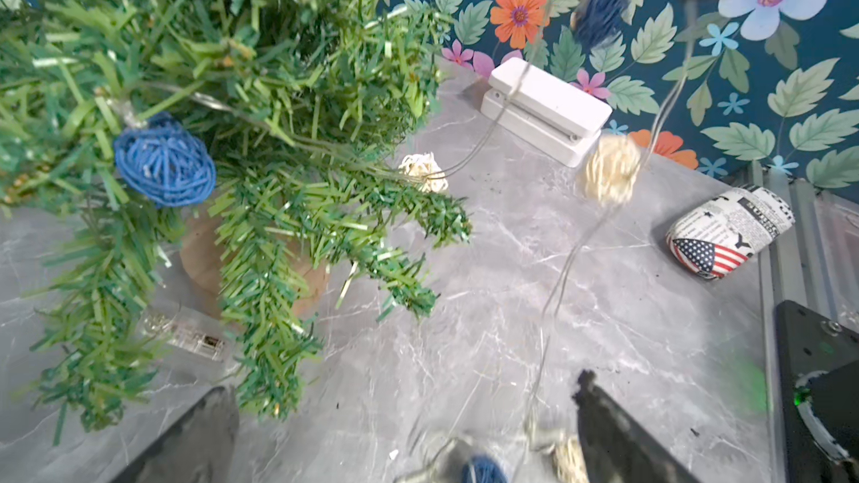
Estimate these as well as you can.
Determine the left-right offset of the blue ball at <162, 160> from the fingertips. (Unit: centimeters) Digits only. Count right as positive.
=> -7.7
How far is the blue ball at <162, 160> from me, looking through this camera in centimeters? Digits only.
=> 11.9
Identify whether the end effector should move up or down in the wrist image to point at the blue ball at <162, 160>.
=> up
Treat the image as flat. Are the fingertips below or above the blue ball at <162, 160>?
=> below
